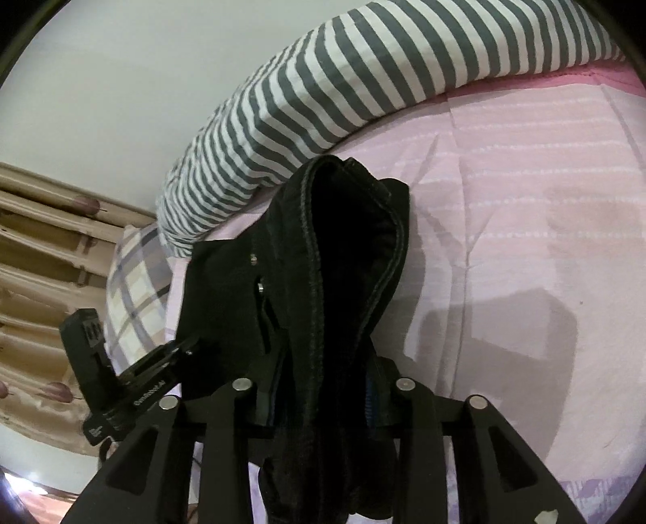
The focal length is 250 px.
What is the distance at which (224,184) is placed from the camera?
22.8 cm

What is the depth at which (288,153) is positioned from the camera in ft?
0.652

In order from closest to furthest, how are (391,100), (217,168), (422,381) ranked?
1. (422,381)
2. (391,100)
3. (217,168)

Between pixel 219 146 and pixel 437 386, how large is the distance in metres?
0.256

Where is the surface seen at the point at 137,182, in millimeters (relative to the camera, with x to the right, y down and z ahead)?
(-547, -272, 556)

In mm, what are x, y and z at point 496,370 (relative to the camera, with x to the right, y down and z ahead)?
(85, 47, 92)

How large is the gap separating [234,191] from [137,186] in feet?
2.010

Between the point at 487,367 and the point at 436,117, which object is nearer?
the point at 487,367

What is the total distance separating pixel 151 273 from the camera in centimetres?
51.8

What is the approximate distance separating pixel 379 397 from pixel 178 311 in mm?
470

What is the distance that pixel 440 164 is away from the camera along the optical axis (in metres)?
0.137

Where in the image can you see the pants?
(339, 258)

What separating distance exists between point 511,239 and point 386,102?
12.5 centimetres

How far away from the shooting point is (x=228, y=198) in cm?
25.0

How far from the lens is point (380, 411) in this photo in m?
0.066

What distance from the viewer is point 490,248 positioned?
108 mm

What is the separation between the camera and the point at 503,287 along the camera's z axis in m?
0.099

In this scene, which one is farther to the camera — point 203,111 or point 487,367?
point 203,111

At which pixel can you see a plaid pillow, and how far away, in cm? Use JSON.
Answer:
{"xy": [137, 282], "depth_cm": 51.6}
